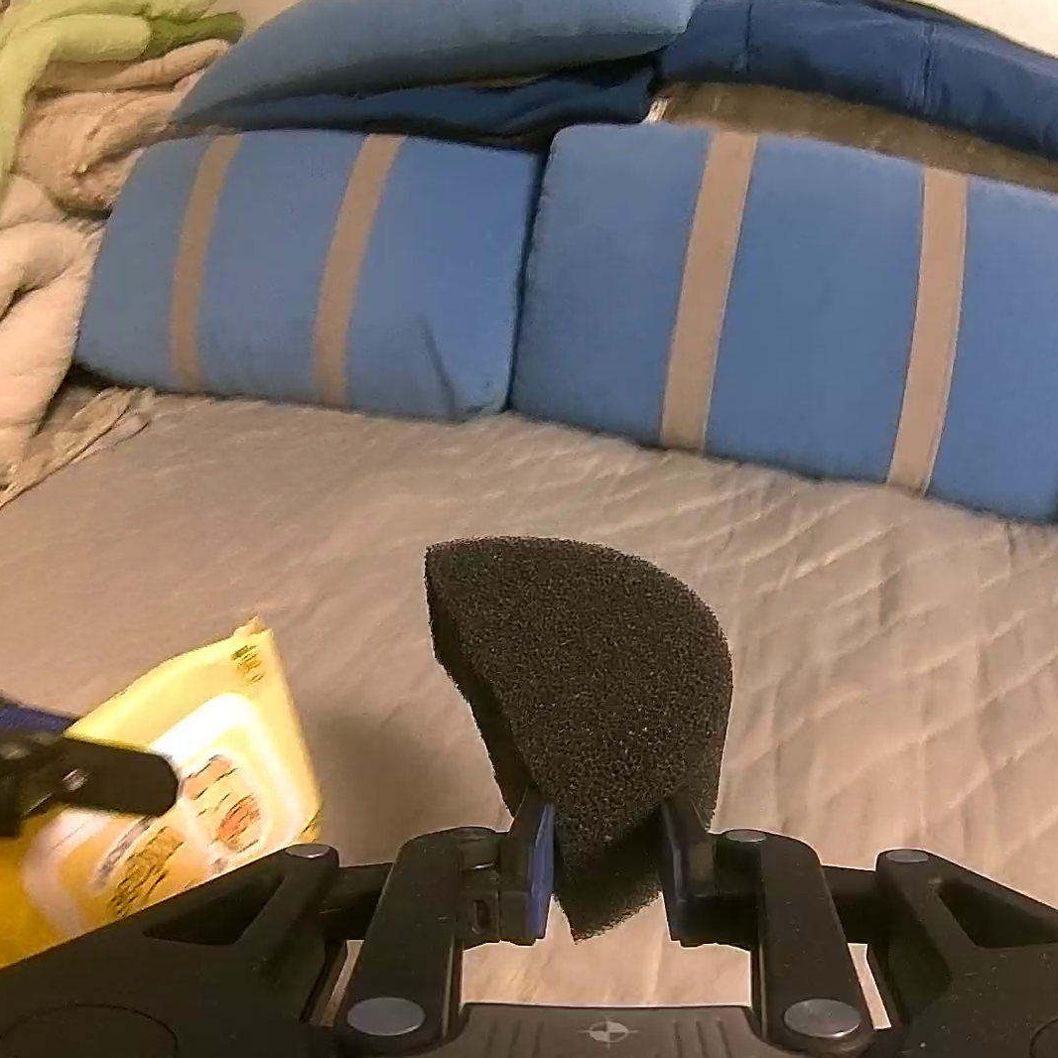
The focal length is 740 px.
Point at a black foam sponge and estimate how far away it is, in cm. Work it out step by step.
Location: (579, 693)
Edge pixels: (489, 753), (726, 640)
Apparent size = √((726 - 489)² + (753 - 640)²) = 263 px
Actual size ≈ 6.0 cm
Depth = focal length × actual size / apparent size = 740 × 6.0 / 263 = 16.9 cm
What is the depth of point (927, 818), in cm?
36.3
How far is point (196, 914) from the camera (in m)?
0.070
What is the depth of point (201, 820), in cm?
20.0
